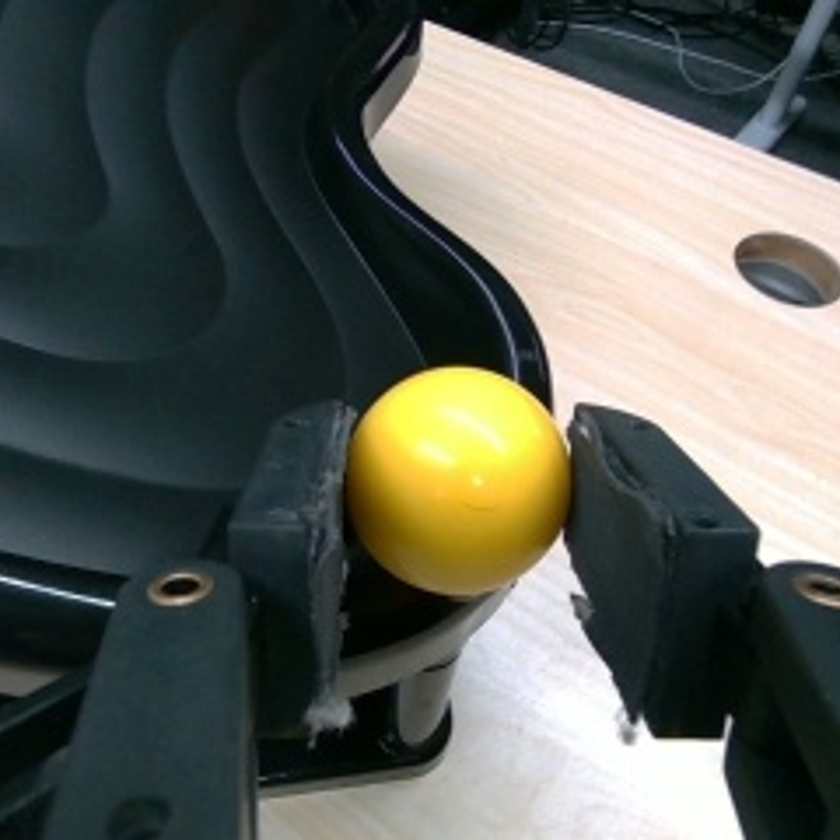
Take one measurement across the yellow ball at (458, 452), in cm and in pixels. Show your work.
Real span ≈ 3.0 cm
Edge pixels: (458, 365), (458, 596)
Apparent span = 596 - 365 = 231 px
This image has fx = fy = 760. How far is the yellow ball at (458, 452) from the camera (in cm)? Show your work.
Distance = focal length · real span / apparent span = 760 · 3.0 / 231 = 9.9 cm
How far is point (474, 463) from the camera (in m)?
0.09
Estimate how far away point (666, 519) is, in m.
0.08
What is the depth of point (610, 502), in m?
0.09
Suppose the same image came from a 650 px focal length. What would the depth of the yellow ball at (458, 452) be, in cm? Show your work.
Distance = focal length · real span / apparent span = 650 · 3.0 / 231 = 8.4 cm
